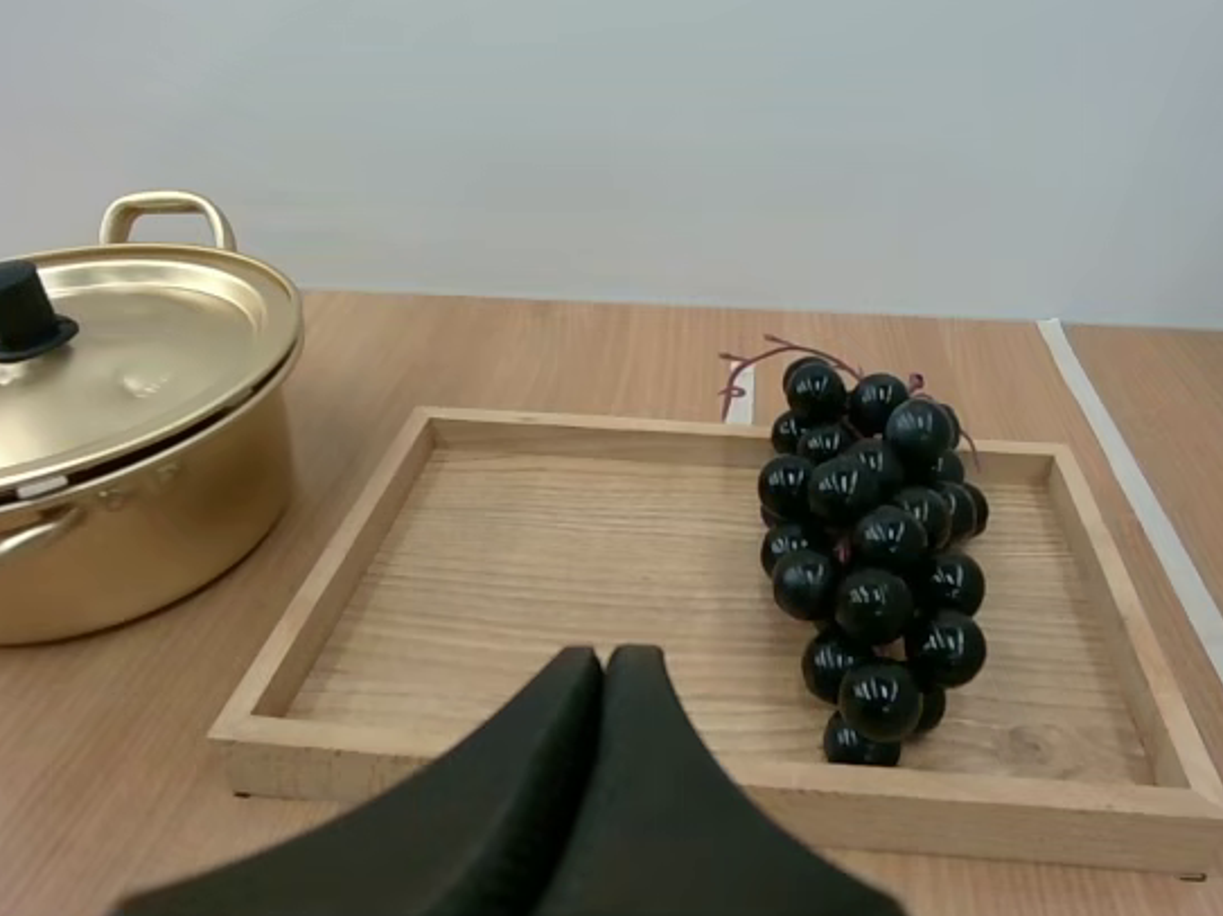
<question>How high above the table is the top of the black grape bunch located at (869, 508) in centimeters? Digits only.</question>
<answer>6.4</answer>
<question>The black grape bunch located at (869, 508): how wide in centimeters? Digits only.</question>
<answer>6.1</answer>
